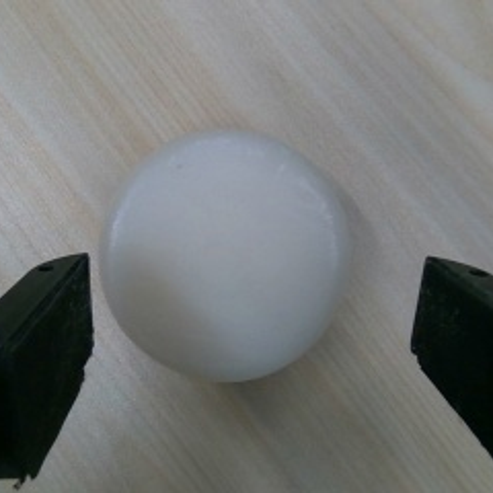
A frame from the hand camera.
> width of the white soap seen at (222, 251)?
approximately 6.1cm
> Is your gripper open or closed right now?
It's open, with a wide gap between the two fingers.
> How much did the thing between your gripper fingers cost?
Can't tell from the photo.
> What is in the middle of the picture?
It's a smooth, round, whitish object with a slightly flattened top, but I'm not sure exactly what it is.
